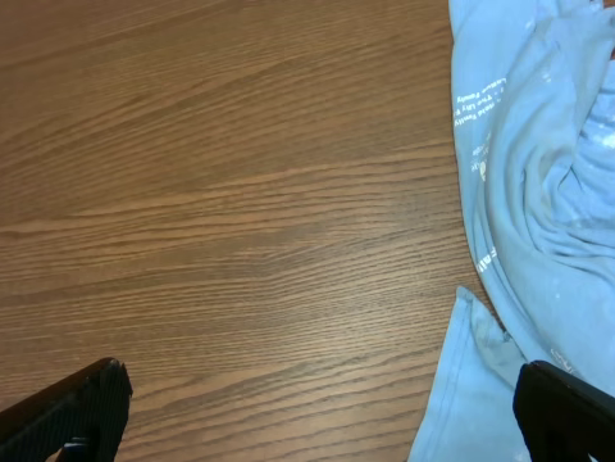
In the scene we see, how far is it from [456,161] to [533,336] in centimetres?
14.5

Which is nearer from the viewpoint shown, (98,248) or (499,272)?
(499,272)

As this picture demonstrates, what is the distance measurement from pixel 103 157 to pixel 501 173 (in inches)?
14.56

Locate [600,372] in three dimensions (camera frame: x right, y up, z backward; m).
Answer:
(0.177, -0.086, -0.243)

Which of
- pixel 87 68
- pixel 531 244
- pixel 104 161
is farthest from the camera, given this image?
pixel 87 68

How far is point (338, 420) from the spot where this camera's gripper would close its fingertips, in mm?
228

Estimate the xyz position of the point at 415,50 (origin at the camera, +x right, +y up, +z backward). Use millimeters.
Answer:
(100, 166, -378)

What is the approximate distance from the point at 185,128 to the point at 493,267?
1.004 ft

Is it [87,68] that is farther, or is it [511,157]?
[87,68]

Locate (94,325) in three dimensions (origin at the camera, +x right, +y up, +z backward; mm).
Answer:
(-185, -82, -367)

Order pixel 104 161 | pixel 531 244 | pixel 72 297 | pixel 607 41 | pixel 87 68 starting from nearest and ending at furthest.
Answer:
pixel 531 244, pixel 607 41, pixel 72 297, pixel 104 161, pixel 87 68

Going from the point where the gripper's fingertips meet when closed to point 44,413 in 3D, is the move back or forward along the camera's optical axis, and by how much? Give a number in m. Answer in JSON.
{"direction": "back", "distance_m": 0.026}

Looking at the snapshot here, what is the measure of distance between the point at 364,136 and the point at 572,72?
0.163 m

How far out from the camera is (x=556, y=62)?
302mm

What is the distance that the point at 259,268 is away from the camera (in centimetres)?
34.7

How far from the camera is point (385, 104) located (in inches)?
14.48

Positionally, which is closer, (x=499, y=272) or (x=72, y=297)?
(x=499, y=272)

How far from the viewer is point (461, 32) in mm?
356

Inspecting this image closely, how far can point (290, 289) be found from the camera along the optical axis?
336 mm

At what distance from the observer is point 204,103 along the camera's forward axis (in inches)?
16.31

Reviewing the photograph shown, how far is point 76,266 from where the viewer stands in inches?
15.33

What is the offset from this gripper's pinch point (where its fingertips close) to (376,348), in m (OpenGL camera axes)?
(0.048, -0.052, -0.212)

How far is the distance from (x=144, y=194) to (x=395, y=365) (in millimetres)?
273

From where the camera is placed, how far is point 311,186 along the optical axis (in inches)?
14.15

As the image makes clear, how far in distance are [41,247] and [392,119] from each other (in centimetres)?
35.1

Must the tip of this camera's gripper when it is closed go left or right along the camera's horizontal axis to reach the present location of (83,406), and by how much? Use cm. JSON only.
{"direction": "left", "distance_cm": 4.5}

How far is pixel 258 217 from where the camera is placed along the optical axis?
14.25 inches
